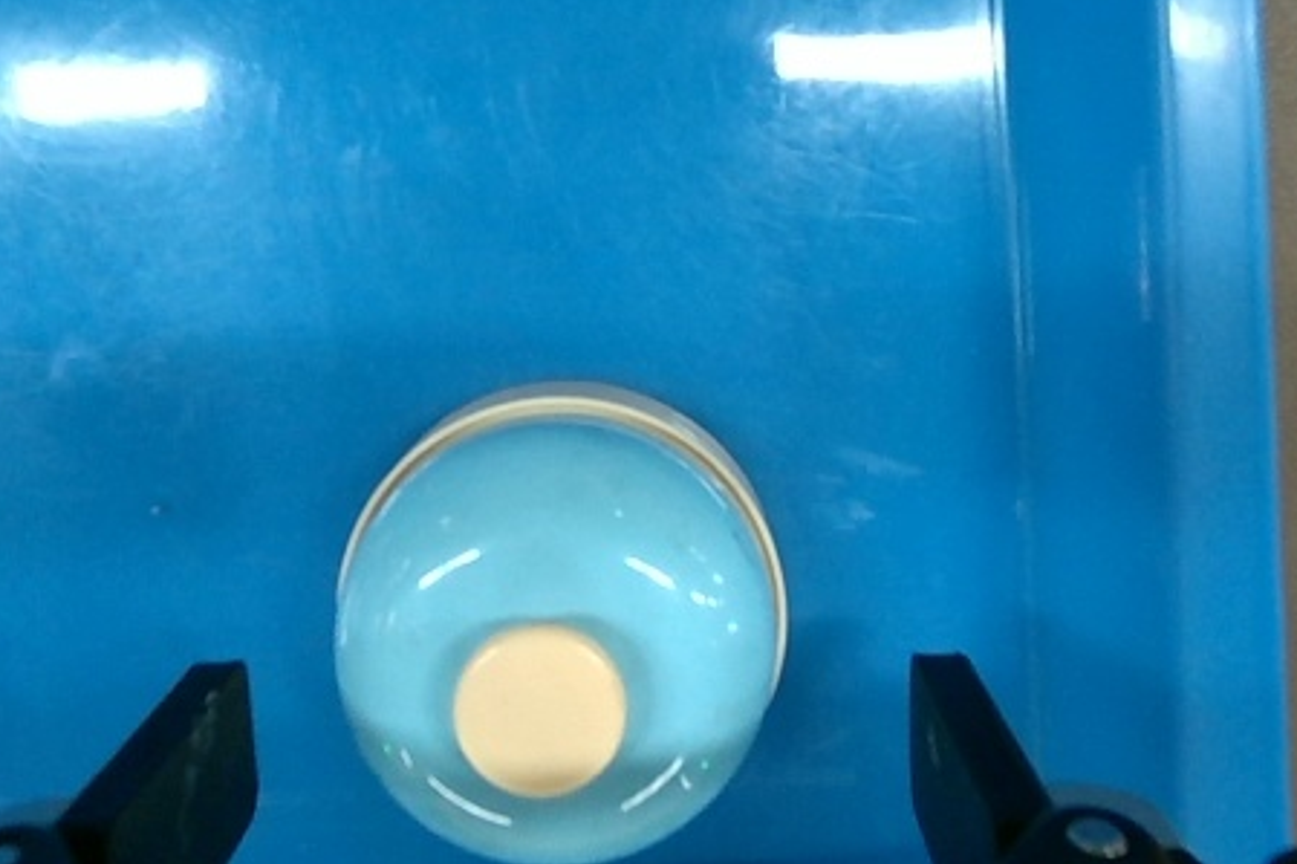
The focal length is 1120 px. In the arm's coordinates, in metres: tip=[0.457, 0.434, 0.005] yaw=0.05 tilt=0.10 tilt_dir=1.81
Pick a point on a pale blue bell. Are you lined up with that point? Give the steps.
Pale blue bell: pixel (561, 628)
Going straight down, the gripper lands at: (580, 677)
Offset right in the picture ≈ 0.001 m
Offset up in the picture ≈ 0.019 m
Picture right, in the arm's axes = (cos(yaw), sin(yaw)) = (cos(0.05), sin(0.05)) = (0.999, 0.050)
Picture up, in the arm's axes = (-sin(yaw), cos(yaw)) = (-0.050, 0.999)
Move = offset right · picture right + offset up · picture up = 0.001 · (0.999, 0.050) + 0.019 · (-0.050, 0.999) = (0.000, 0.019) m
Target = tip + move = (0.457, 0.434) + (0.000, 0.019) = (0.457, 0.453) m
Length of the move = √(0.000² + 0.019²) = 0.019 m
Lined up (within 0.02 m)? 0.019 < 0.02, so yes
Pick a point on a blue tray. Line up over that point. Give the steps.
Blue tray: pixel (590, 7)
Going straight down, the gripper lands at: (580, 677)
Offset right in the picture ≈ 0.003 m
Offset up in the picture ≈ 0.098 m
Picture right, in the arm's axes = (cos(yaw), sin(yaw)) = (cos(0.05), sin(0.05)) = (0.999, 0.050)
Picture up, in the arm's axes = (-sin(yaw), cos(yaw)) = (-0.050, 0.999)
Move = offset right · picture right + offset up · picture up = 0.003 · (0.999, 0.050) + 0.098 · (-0.050, 0.999) = (-0.002, 0.098) m
Target = tip + move = (0.457, 0.434) + (-0.002, 0.098) = (0.455, 0.532) m
Length of the move = √((-0.002)² + 0.098²) = 0.098 m
Lined up before moving (within 0.02 m)? 0.098 ≥ 0.02, so no
